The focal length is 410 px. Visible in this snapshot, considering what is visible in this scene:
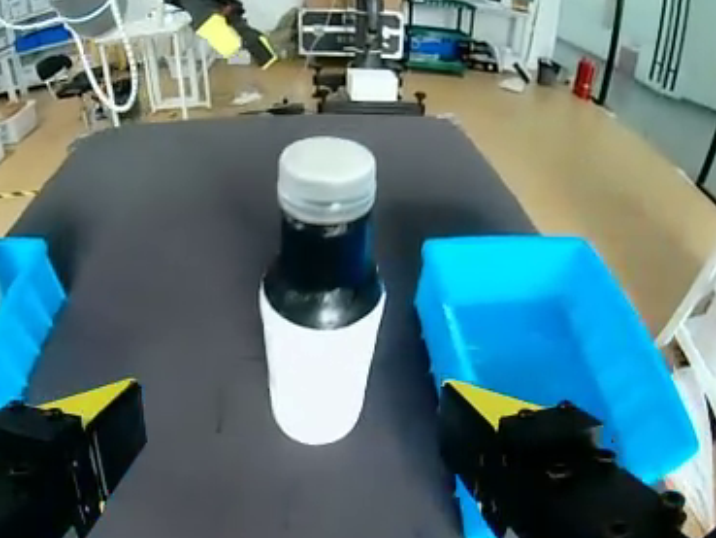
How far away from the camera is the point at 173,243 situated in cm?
41.0

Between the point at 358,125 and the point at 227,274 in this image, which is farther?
the point at 358,125

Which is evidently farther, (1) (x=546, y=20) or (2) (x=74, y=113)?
(1) (x=546, y=20)

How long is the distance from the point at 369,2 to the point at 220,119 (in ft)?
6.429

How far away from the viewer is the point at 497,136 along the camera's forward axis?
8.276ft

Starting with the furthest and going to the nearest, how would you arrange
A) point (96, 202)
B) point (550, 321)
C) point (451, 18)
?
point (451, 18) → point (96, 202) → point (550, 321)

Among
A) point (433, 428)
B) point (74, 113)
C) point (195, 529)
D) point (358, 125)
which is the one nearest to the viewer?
point (195, 529)

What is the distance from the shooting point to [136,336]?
0.317 m

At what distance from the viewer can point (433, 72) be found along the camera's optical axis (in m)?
3.526

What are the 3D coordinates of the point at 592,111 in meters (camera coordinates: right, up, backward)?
(2.257, 1.416, -3.207)

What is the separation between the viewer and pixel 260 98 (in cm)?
275.4

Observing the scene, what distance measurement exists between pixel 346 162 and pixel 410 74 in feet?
12.087

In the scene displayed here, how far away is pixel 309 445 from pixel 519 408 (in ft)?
0.699

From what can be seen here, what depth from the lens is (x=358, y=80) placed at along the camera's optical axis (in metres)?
2.330

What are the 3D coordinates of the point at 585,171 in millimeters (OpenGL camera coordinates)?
(1469, 588, -2290)

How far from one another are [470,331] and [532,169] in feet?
7.218

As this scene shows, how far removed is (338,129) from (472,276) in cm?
40.0

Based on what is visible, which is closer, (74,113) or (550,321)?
(550,321)

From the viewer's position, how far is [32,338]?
26.7 cm

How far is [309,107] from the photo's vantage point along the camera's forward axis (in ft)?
8.603

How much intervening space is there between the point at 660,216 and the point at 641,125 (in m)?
1.685

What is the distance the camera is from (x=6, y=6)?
91.43 inches

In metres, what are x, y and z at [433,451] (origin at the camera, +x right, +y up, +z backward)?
(0.056, -0.130, -0.270)
